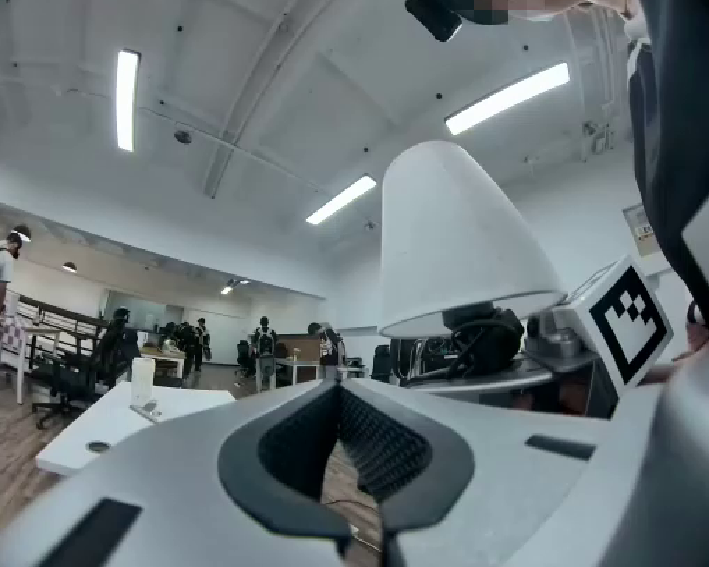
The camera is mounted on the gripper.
**Question:** distance camera point (372, 180)
Give it in metres. Number only.
**Answer:** 2.06

**Question:** Kindly provide the distance between point (202, 220) and point (332, 180). Give it in metres. Number only.
**Answer:** 2.11

**Question:** How far does point (378, 187) lie from the point of view of this shot? Give it in metres. Number only.
**Answer:** 2.85

